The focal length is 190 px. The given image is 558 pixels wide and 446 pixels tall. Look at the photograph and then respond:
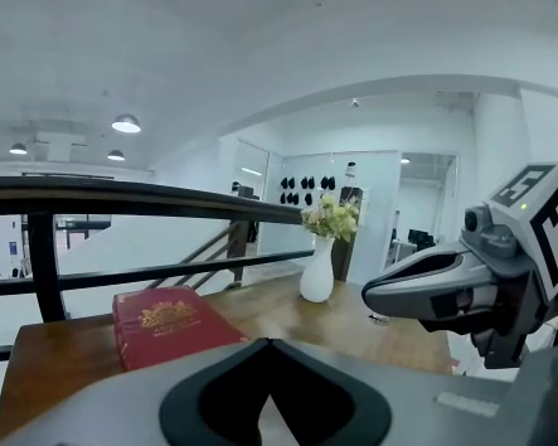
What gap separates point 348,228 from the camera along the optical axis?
1.798 feet

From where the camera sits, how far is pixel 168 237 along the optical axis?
1816 mm

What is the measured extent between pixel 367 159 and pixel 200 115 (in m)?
2.992

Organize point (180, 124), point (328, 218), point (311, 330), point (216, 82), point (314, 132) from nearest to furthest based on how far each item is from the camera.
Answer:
point (311, 330) → point (328, 218) → point (216, 82) → point (180, 124) → point (314, 132)

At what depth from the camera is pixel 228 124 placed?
2.425 m

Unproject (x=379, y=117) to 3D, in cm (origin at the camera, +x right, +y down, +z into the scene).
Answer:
(181.7, -194.2, 311.0)

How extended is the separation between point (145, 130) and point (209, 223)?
370.4 centimetres

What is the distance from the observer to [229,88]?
2443mm

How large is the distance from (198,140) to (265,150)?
57.88 inches

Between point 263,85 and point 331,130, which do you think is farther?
point 331,130

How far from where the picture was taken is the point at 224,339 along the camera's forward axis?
9.74 inches

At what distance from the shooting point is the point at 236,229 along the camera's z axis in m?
2.400

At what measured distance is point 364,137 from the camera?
332.3 centimetres

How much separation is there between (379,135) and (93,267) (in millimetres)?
4344

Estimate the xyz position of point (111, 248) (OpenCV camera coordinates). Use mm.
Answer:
(-1508, 188, 1352)

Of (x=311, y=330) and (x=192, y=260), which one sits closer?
(x=311, y=330)

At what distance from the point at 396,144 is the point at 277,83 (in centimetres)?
231.4

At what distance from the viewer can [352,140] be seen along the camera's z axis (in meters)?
3.469

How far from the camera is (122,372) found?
0.171m

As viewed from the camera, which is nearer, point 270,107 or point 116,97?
point 270,107

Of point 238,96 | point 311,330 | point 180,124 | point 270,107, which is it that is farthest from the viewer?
point 180,124

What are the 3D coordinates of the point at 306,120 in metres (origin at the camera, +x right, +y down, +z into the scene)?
(0.609, -2.240, 3.966)

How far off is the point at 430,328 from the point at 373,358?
25.0 cm
